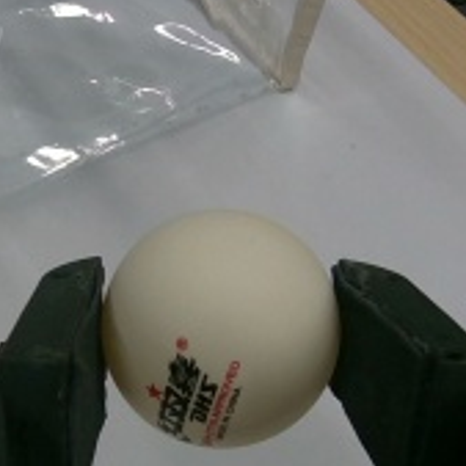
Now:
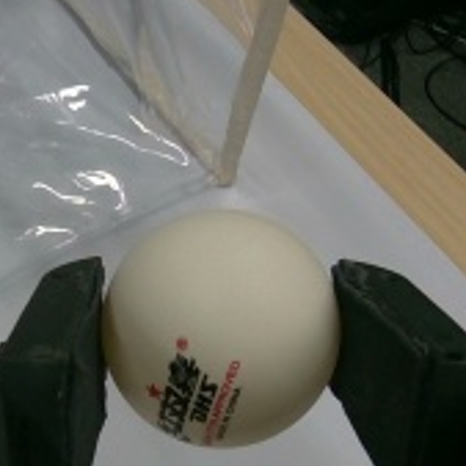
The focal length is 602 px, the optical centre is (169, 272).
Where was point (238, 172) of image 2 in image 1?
[301, 79]
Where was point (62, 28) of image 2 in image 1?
out of view
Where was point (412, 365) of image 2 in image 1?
on the gripper
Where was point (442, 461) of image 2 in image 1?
on the gripper
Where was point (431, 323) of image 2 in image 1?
on the gripper
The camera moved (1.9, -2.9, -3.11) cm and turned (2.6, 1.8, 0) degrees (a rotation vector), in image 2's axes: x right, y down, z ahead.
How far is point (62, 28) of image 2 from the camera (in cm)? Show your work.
Same point in image 1: out of view, so can't triangulate
Depth ≈ 38.2 cm
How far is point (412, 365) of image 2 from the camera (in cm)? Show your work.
Same point in image 1: it moves with the camera, so can't triangulate
Depth ≈ 7.1 cm
